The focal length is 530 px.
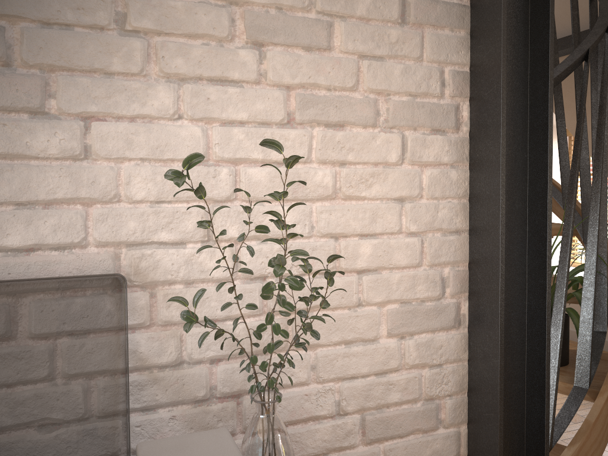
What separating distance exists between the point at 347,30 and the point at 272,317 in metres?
0.58

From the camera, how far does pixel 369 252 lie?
1.06 m

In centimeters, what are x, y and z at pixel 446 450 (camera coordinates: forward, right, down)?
(114, 31, 53)

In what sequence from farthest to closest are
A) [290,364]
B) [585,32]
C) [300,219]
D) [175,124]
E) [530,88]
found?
[585,32] → [530,88] → [300,219] → [175,124] → [290,364]

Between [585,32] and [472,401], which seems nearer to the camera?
[472,401]

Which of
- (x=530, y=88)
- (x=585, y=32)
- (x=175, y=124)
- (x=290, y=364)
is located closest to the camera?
(x=290, y=364)

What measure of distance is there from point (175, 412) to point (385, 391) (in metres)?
0.42

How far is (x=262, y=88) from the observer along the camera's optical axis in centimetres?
97

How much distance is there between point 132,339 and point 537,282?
0.83 meters

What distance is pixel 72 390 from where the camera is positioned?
0.84 m

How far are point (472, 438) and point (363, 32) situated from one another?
0.89 metres

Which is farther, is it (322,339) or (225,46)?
(322,339)

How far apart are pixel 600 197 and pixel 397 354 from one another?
3.29 ft

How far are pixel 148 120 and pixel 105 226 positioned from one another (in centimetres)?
19

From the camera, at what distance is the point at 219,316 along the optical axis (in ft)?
3.11

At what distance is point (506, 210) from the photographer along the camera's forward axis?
1.14 meters

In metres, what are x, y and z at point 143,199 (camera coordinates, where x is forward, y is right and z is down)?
(0.89, -0.27, -0.01)

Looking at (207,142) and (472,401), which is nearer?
(207,142)

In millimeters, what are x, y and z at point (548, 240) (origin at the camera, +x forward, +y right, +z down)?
(1108, 515, 74)

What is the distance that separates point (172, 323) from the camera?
0.92 m

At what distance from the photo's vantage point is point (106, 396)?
86cm

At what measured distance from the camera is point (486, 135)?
1092 millimetres

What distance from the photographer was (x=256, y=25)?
958 mm
